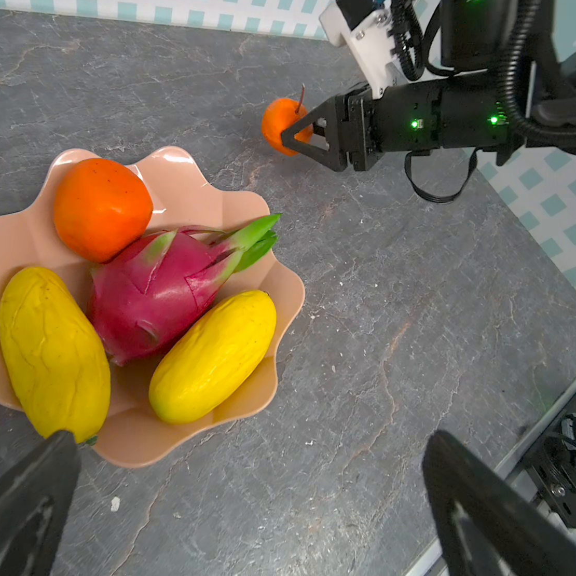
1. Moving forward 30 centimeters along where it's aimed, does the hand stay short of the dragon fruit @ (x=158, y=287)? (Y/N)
N.
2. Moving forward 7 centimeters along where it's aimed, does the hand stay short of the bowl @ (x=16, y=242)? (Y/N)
Y.
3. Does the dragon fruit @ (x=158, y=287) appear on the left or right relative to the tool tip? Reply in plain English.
In this image, the dragon fruit @ (x=158, y=287) sits on the gripper's left.
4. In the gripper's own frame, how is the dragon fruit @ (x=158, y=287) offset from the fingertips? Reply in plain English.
Measured from the fingertips in the gripper's frame, the dragon fruit @ (x=158, y=287) lies 6.1 centimeters left, 4.2 centimeters down and 14.9 centimeters forward.
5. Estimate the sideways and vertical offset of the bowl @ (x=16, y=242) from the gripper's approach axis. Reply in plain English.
In the end effector's frame, pointing the fingers straight at the bowl @ (x=16, y=242) calls for a shift of 17.4 centimeters left and 2.4 centimeters down.
